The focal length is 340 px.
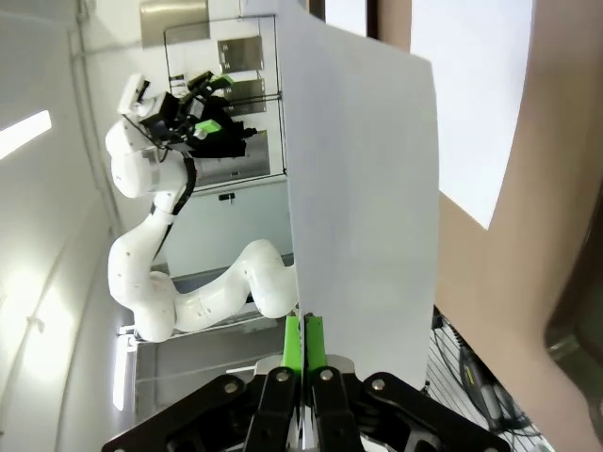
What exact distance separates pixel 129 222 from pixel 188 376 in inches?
87.49

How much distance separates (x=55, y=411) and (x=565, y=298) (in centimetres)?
291.0

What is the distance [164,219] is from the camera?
2.565ft

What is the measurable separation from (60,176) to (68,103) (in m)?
0.876

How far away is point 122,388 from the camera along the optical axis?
122.27 inches

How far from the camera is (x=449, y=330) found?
0.712 metres

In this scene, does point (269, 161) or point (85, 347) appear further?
point (269, 161)

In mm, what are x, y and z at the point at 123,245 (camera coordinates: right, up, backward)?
(-425, -27, -733)

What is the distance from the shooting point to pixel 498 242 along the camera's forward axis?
0.357 meters

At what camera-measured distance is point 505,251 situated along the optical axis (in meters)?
0.348

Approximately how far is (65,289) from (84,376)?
2.654 ft

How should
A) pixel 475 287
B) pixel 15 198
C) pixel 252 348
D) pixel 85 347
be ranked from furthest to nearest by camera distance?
1. pixel 252 348
2. pixel 85 347
3. pixel 15 198
4. pixel 475 287

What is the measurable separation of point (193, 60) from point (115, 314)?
3.107m

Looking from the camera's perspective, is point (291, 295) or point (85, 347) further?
point (85, 347)

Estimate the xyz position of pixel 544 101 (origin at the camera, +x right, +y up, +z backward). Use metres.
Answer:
(0.229, 0.126, -0.248)

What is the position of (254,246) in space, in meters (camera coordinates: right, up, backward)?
(-0.134, -0.035, -0.947)

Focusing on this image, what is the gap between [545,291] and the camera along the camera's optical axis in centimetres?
29.4

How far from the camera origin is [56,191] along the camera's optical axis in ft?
8.536

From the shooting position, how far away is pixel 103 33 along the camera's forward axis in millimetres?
2942

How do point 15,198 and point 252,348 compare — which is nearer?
point 15,198

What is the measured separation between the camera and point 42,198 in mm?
2362

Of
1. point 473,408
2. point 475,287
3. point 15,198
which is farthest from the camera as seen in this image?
point 15,198

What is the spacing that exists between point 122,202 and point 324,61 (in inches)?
185.70
